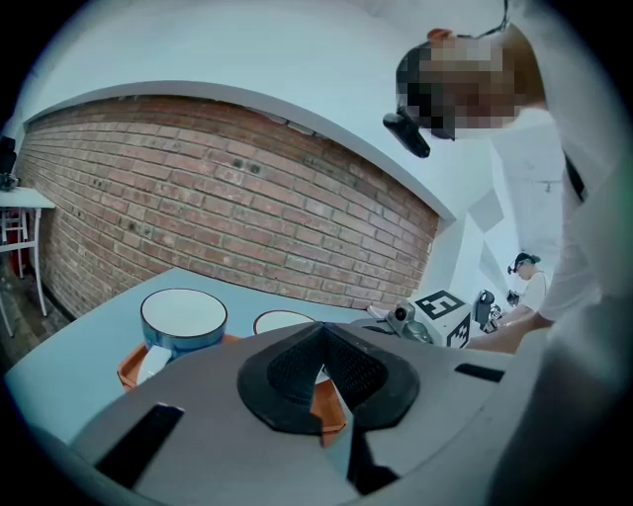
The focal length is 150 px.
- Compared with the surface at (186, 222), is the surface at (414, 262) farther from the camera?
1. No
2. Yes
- 2
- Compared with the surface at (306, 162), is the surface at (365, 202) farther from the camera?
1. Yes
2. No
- 1
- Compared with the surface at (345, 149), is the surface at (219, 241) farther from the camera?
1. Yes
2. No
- 2
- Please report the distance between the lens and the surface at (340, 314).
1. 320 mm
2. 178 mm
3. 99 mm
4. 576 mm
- 4
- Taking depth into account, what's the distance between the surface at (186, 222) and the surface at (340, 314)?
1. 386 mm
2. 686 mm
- 2
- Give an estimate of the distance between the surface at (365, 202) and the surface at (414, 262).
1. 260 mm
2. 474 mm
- 2
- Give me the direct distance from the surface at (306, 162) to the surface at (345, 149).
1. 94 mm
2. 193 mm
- 2
